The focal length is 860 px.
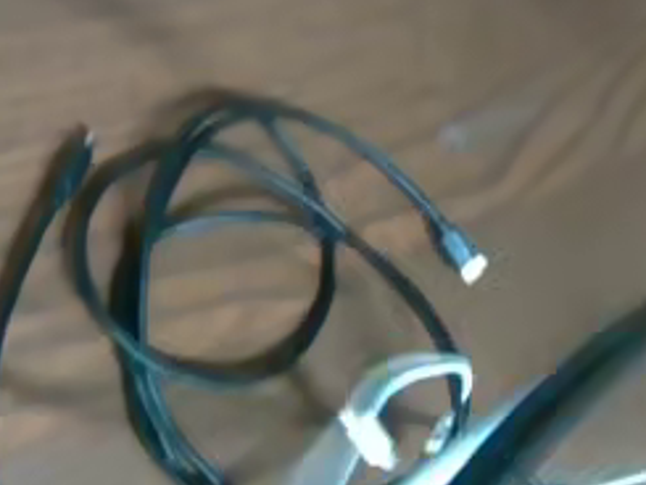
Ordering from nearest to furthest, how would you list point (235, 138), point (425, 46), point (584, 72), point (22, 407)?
point (22, 407) → point (235, 138) → point (425, 46) → point (584, 72)

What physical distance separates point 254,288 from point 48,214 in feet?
0.275

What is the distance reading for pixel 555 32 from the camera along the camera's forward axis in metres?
0.493

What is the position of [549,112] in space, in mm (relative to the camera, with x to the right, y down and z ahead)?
(123, -70, 474)

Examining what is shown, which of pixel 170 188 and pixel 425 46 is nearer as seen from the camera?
pixel 170 188

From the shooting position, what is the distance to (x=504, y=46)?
46.3cm

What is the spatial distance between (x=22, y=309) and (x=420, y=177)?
19.7 cm

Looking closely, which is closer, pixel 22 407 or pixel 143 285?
pixel 22 407

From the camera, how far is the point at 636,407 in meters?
0.468

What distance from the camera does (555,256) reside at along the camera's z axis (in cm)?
45.1

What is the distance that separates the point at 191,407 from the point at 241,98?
125mm

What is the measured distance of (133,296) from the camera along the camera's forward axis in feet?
0.980

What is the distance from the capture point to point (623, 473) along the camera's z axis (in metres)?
0.447

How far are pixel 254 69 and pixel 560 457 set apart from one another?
0.238 meters

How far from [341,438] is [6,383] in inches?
5.31

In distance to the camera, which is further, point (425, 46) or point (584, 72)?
point (584, 72)

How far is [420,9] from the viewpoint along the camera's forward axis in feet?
1.400

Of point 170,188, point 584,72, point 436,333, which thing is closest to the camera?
point 170,188

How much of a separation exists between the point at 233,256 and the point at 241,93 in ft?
0.223

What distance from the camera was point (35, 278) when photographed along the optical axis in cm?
28.0

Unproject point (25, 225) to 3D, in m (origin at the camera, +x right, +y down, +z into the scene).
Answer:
(-0.098, -0.005, 0.282)

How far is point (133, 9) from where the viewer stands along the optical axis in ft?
1.071

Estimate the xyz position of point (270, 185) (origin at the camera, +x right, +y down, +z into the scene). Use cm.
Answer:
(-2.1, -2.2, 34.7)
